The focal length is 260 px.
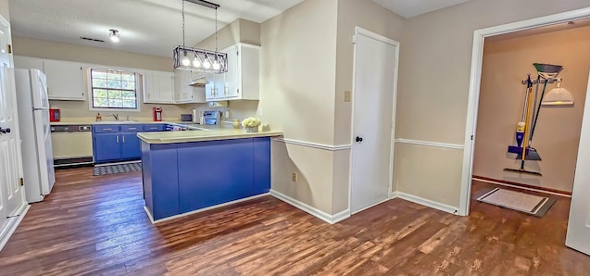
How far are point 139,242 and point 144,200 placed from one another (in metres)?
1.09

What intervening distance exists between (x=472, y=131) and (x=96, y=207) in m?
4.31

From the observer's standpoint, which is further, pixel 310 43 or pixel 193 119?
pixel 193 119

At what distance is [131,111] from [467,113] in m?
6.45

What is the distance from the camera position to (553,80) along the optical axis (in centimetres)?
374

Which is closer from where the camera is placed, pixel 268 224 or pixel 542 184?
pixel 268 224

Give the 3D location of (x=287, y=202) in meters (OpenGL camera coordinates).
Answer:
(-0.09, -0.81, -3.30)

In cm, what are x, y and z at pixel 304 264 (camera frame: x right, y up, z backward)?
(7, -96, -200)

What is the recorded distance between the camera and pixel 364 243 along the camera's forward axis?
7.63ft

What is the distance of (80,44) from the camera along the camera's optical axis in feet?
17.0

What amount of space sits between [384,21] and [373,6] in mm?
259

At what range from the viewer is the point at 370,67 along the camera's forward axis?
294 cm

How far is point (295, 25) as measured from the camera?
3.03 m

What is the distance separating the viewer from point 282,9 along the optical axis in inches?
124

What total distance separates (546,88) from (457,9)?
7.13 ft

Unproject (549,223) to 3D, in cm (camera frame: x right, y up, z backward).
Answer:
(267, -90, -275)

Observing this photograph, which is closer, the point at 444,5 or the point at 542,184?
the point at 444,5

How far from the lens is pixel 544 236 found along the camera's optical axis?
2.46 metres

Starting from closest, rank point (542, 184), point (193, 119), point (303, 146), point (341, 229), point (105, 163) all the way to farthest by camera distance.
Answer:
point (341, 229) < point (303, 146) < point (542, 184) < point (105, 163) < point (193, 119)

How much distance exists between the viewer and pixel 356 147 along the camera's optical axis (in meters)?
2.93

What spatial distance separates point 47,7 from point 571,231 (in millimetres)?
6006

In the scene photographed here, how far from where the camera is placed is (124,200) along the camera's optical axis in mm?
3261

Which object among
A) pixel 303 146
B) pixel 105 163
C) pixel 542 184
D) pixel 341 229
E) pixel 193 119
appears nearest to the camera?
pixel 341 229
